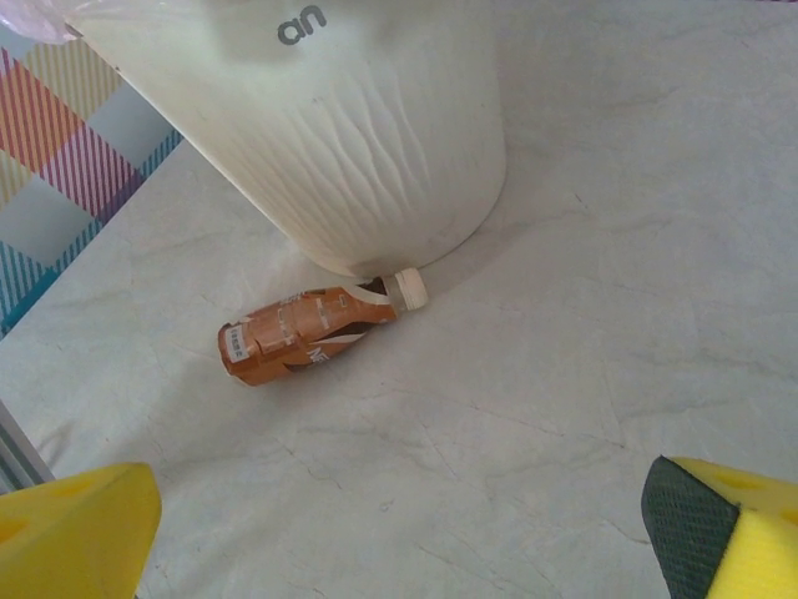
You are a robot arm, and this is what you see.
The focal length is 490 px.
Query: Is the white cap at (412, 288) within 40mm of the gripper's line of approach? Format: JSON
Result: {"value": false}
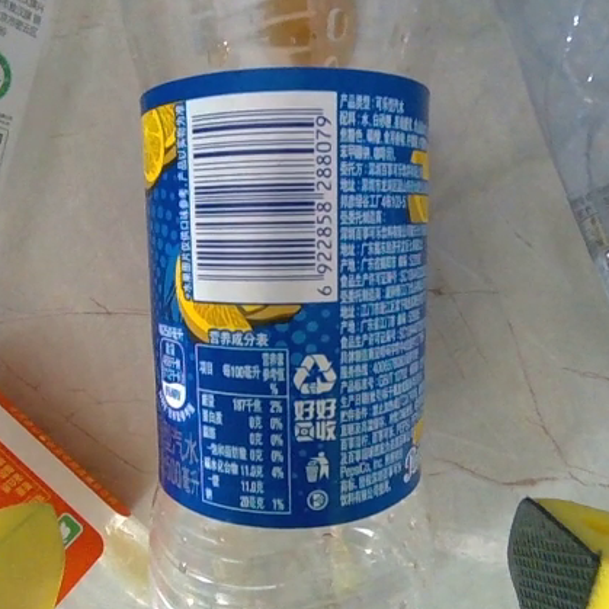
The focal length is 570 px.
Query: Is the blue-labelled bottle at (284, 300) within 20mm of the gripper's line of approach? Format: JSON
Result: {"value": false}
